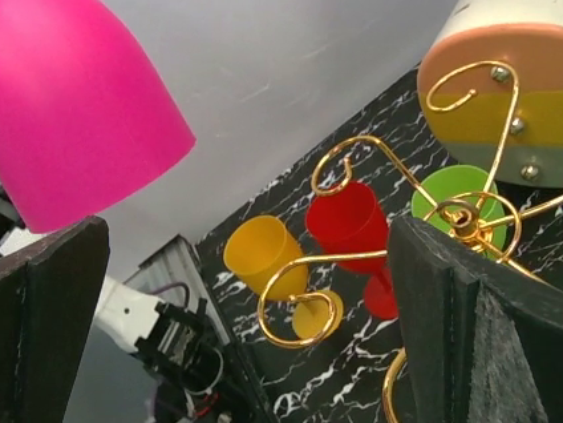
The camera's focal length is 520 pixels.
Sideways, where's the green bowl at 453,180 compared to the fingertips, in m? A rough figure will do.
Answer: Right 0.19 m.
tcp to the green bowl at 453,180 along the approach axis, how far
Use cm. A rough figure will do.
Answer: 24 cm.
